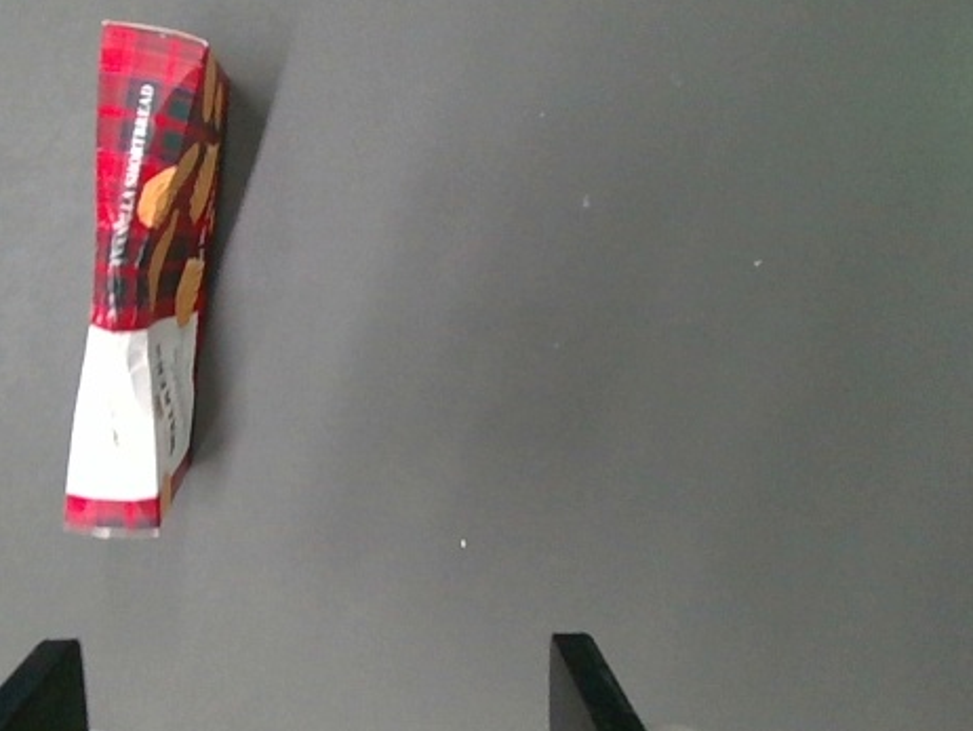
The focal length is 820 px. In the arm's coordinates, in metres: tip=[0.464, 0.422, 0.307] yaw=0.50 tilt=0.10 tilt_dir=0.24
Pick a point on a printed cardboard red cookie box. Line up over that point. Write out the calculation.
Printed cardboard red cookie box: at (150, 272)
Going straight down, the gripper lands at: (293, 376)
Gap right in the image ~ -0.060 m
Gap up in the image ~ 0.065 m
Image right, in the arm's axes = (cos(yaw), sin(yaw)) = (cos(0.50), sin(0.50)) = (0.878, 0.479)
Image up, in the arm's axes = (-sin(yaw), cos(yaw)) = (-0.479, 0.878)
Move = gap right * image right + gap up * image up = -0.060 * (0.878, 0.479) + 0.065 * (-0.479, 0.878) = (-0.084, 0.028) m
Target = tip + move = (0.464, 0.422) + (-0.084, 0.028) = (0.380, 0.450) m
Length of the move = sqrt((-0.084)**2 + 0.028**2) = 0.089 m
Lined up before moving (within 0.02 m)? 0.089 >= 0.02, so no
